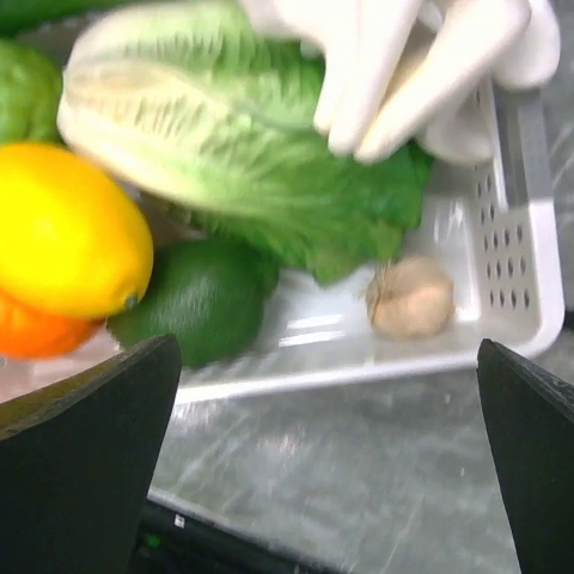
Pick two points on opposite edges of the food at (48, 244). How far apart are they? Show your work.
True span ≈ 6.1 cm
Edges: (18, 300), (93, 164)
Apparent span = √((93 − 18)² + (300 − 164)²) = 155 px
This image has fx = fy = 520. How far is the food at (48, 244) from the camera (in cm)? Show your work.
Distance from the camera = focal length × true span ÷ apparent span = 520 × 6.1 ÷ 155 = 20.5 cm
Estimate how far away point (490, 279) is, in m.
0.27
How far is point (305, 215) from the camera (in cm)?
23.7
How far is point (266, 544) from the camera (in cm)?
30.1
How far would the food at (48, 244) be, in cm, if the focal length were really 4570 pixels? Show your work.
Distance from the camera = focal length × true span ÷ apparent span = 4570 × 6.1 ÷ 155 = 179.9 cm
